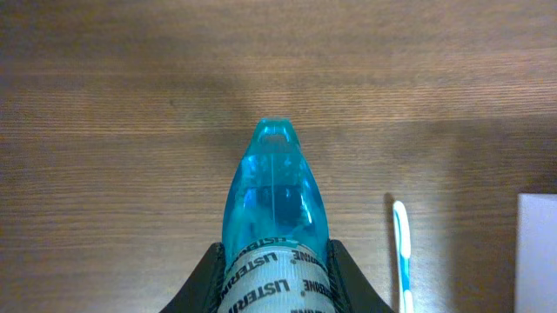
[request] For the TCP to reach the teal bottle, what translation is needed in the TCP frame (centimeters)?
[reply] Left by 0.0 centimetres, then up by 1.4 centimetres, then forward by 0.8 centimetres.
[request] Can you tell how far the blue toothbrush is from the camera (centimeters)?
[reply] 25.2 centimetres.
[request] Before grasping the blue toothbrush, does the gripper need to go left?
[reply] No.
